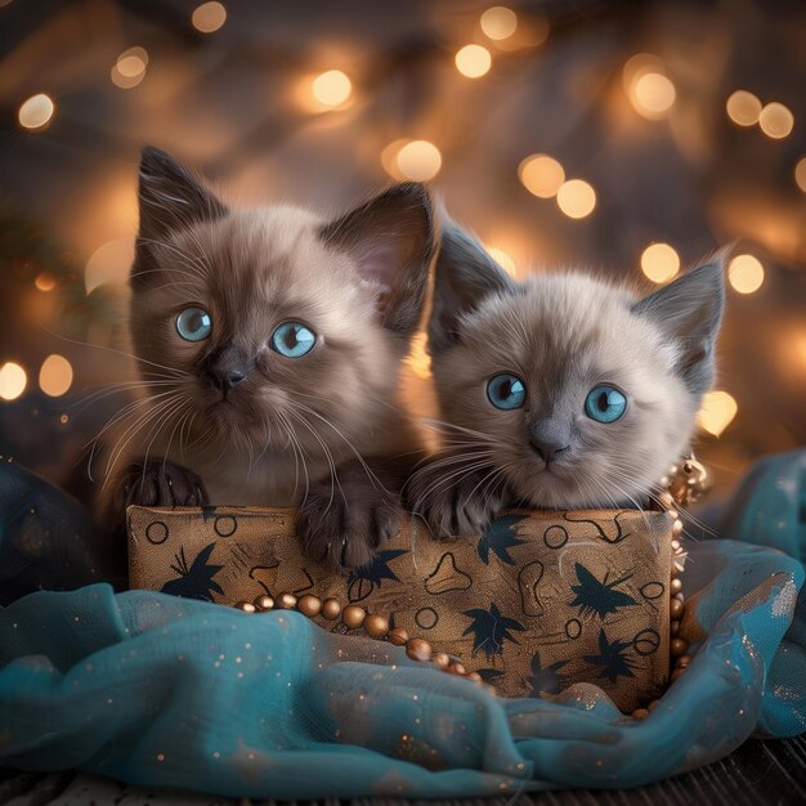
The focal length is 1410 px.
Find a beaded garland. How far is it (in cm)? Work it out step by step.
Position in the image: (424, 652)
Edges: (234, 605), (683, 559)
Apparent size = √((683 − 234)² + (605 − 559)²) = 451 px
Physical size ≈ 13.2 cm
Distance from the camera = focal length × physical size ÷ apparent size = 1410 × 13.2 ÷ 451 = 41.3 cm
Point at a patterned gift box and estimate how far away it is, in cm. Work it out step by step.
Position in the image: (456, 587)
Edges: (131, 545), (668, 618)
Apparent size = √((668 − 131)² + (618 − 545)²) = 542 px
Physical size ≈ 15.9 cm
Distance from the camera = focal length × physical size ÷ apparent size = 1410 × 15.9 ÷ 542 = 41.4 cm
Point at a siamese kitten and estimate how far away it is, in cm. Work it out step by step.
Position in the image: (272, 357)
Edges: (256, 210), (310, 554)
Apparent size = √((310 − 256)² + (554 − 210)²) = 348 px
Physical size ≈ 10.8 cm
Distance from the camera = focal length × physical size ÷ apparent size = 1410 × 10.8 ÷ 348 = 43.8 cm
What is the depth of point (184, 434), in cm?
44.7
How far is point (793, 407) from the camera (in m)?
0.61
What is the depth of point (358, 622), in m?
0.41
